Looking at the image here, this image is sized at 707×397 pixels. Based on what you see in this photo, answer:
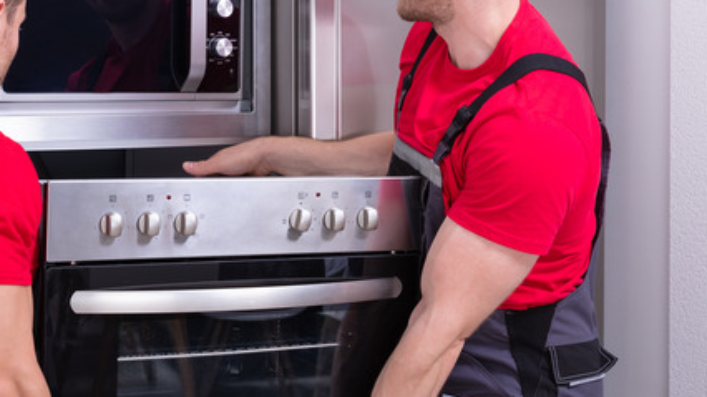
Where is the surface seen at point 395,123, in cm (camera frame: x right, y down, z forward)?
(6, -11, 178)

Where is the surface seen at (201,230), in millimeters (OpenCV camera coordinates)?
(-192, 40, 1514)

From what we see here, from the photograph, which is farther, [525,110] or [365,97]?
[365,97]

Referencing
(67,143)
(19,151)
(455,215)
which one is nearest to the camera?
(19,151)

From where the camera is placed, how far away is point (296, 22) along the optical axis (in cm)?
202

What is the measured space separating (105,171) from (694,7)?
3.59 ft

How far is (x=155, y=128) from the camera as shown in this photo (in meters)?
2.00

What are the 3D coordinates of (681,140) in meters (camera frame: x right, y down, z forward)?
(0.52, -0.09, 1.96)

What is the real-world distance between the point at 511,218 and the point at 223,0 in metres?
0.81

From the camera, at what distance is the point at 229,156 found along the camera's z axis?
1895 mm

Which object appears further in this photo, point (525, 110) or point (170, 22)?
point (170, 22)

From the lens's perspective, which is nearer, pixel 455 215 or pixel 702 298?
pixel 455 215

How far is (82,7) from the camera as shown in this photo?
1.91m

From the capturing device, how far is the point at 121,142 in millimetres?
1975

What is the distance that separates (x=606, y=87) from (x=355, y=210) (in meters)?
0.74

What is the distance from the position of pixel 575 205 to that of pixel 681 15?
0.59 metres

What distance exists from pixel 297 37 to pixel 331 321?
597mm

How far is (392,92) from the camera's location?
2.01m

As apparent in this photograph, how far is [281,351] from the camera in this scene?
1.59 metres

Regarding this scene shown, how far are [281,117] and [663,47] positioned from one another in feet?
2.13

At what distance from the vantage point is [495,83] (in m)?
1.50

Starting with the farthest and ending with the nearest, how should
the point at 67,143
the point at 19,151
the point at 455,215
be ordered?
the point at 67,143
the point at 455,215
the point at 19,151

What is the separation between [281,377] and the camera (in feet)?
5.25
